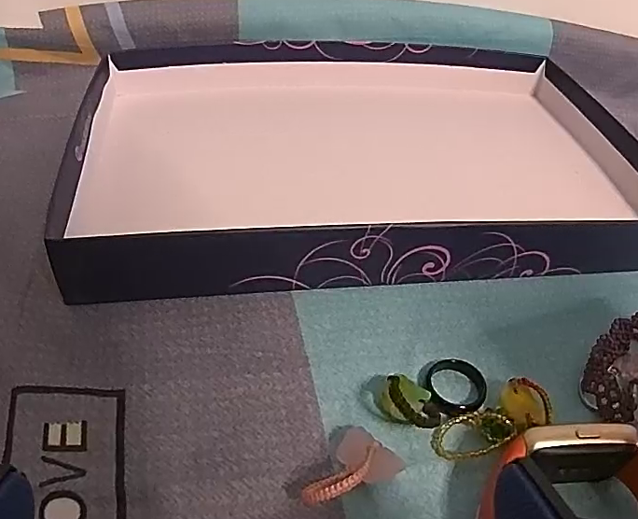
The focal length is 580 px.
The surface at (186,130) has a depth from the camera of 303 millimetres.
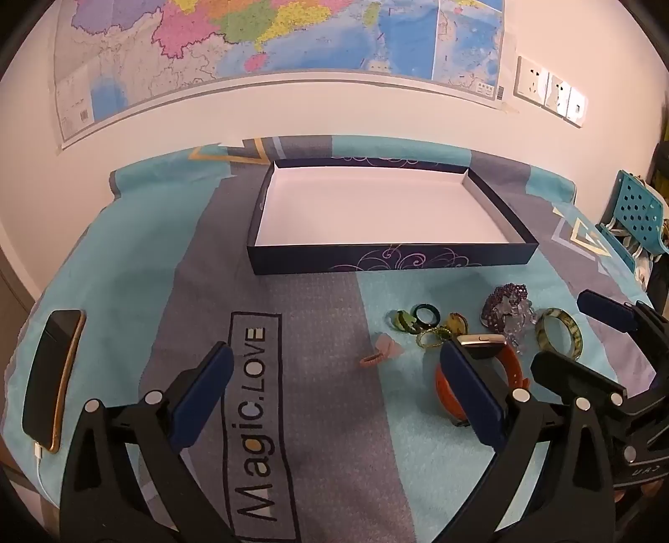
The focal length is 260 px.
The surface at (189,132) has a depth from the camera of 340 millimetres.
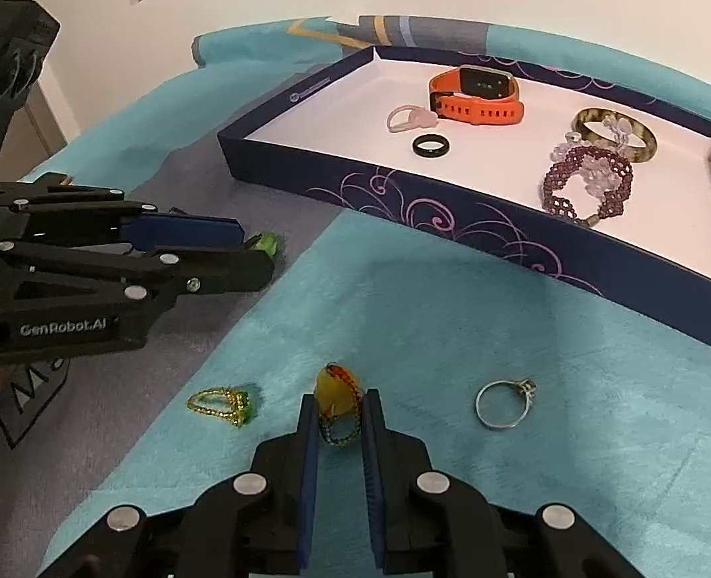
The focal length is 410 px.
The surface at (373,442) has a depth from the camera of 93 millimetres.
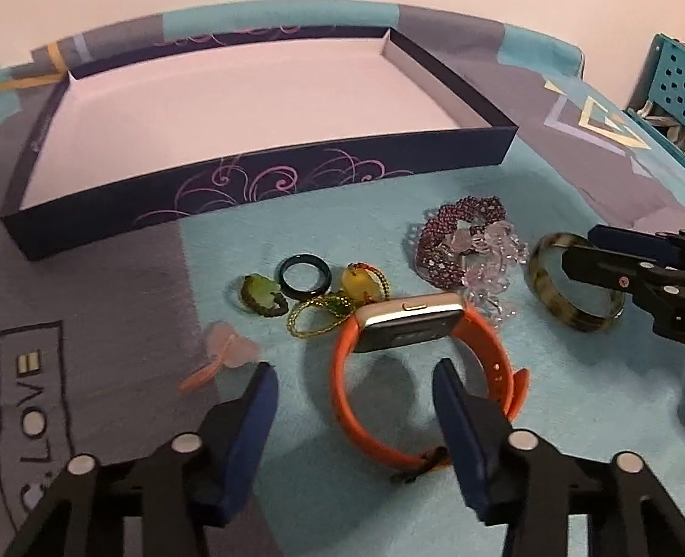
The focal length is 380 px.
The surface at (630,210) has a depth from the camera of 231 millimetres.
